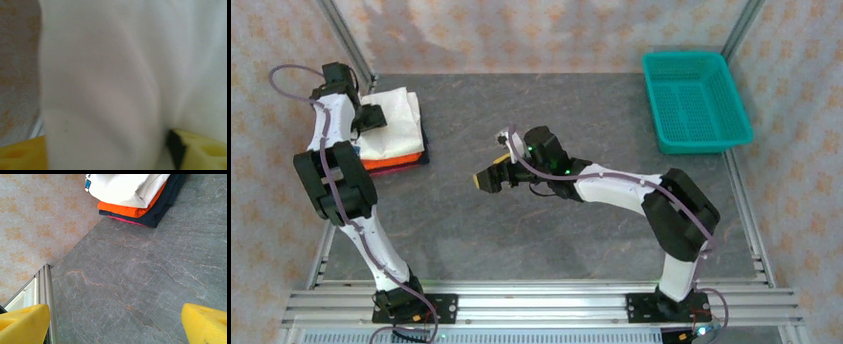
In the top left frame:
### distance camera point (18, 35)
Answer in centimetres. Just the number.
14.0

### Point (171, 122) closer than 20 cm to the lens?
yes

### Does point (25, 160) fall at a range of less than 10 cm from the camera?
yes

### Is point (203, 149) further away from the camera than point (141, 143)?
no

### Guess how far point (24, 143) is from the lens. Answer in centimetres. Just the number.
7.6

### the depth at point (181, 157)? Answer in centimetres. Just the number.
7.8

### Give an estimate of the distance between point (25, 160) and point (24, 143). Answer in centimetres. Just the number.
1.8

